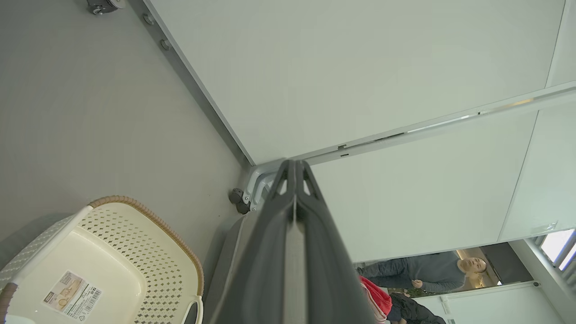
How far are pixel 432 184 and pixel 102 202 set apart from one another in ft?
3.864

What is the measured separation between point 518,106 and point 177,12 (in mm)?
1185

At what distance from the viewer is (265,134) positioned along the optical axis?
907 mm

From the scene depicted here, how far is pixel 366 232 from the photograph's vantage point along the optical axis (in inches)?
50.17

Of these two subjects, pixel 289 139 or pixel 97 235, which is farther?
pixel 289 139

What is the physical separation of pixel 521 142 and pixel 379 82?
0.667m

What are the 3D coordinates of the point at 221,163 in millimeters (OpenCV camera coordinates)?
(-272, 36, 899)

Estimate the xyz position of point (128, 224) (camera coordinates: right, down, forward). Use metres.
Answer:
(-0.306, 0.134, 0.412)

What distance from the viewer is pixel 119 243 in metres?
0.443

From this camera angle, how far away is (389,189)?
1048 millimetres

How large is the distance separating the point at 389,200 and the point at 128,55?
1.187 m

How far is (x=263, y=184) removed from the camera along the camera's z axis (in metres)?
1.028

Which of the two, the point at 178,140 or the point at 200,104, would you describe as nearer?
the point at 178,140

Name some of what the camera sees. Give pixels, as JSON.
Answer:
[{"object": "person", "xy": [432, 272]}]

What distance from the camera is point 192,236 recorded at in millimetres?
672

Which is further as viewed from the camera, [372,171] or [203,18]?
[372,171]

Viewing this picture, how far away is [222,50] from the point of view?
0.711 meters

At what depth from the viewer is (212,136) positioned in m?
0.892
